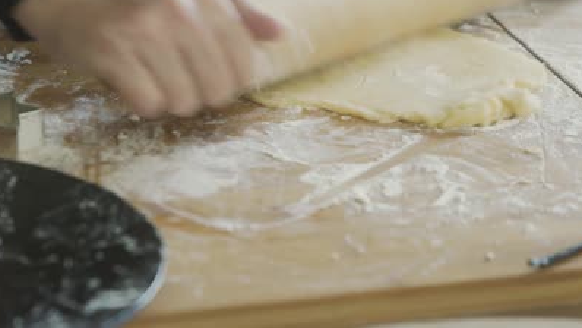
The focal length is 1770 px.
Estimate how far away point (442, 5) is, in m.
1.380
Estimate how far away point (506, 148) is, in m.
1.198
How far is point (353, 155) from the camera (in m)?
1.186
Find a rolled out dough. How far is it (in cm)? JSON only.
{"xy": [417, 82], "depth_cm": 129.7}
